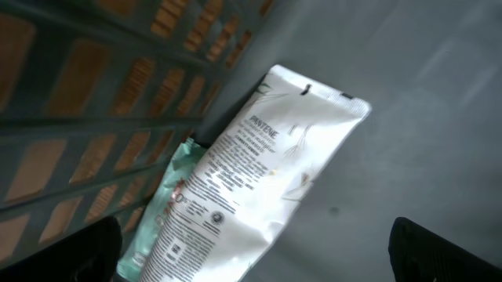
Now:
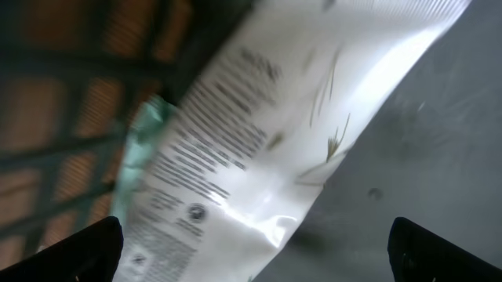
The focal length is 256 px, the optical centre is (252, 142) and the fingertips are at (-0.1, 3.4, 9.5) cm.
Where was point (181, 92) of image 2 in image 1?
[210, 139]
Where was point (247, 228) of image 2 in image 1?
[249, 228]
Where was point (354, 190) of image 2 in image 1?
[321, 208]
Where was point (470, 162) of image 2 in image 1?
[392, 192]
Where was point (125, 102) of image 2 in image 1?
[170, 144]
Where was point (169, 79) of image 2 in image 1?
[197, 128]
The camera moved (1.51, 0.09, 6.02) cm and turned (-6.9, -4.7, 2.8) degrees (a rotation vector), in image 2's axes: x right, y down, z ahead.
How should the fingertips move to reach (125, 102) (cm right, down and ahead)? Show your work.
Match in image 1: (170, 144)
Lens distortion: small
With the camera's turn undone = (170, 144) rotated by (6.9, 4.7, -2.8) degrees = (192, 117)
Disparity in x = 192 − 125 = 67 px
Pixels from centre = 192 − 252 = -60 px
Depth = (focal length × move right − pixels from centre × move ahead) / disparity = (256 × 1.51 − (-60) × 6.02) / 67 = (386.56 − (-361.2)) / 67 = 747.76 / 67 = 11.2 cm
Right of the camera = (x − centre x) × depth / focal length = (125 − 252) × 11.2 / 256 = -5.6 cm
Down from the camera = (y − centre y) × depth / focal length = (102 − 142) × 11.2 / 256 = -1.8 cm
Offset = (right, down, depth) − fingertips = (-5.6, -1.8, 11.2) − (-0.1, 3.4, 9.5) = (-5.5, -5.2, 1.7) cm
Between the fingers? no
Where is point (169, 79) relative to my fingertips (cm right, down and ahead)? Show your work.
Match in image 1: (197, 128)
Lens distortion: small
With the camera's turn undone = (197, 128) rotated by (6.9, 4.7, -2.8) degrees = (217, 99)
Disparity in x = 217 − 169 = 48 px
Pixels from centre = 217 − 252 = -35 px
Depth = (focal length × move right − pixels from centre × move ahead) / disparity = (256 × 1.51 − (-35) × 6.02) / 48 = (386.56 − (-210.7)) / 48 = 597.26 / 48 = 12.4 cm
Right of the camera = (x − centre x) × depth / focal length = (169 − 252) × 12.4 / 256 = -4.0 cm
Down from the camera = (y − centre y) × depth / focal length = (79 − 142) × 12.4 / 256 = -3.1 cm
Offset = (right, down, depth) − fingertips = (-4.0, -3.1, 12.4) − (-0.1, 3.4, 9.5) = (-3.9, -6.5, 2.9) cm
Between the fingers? no
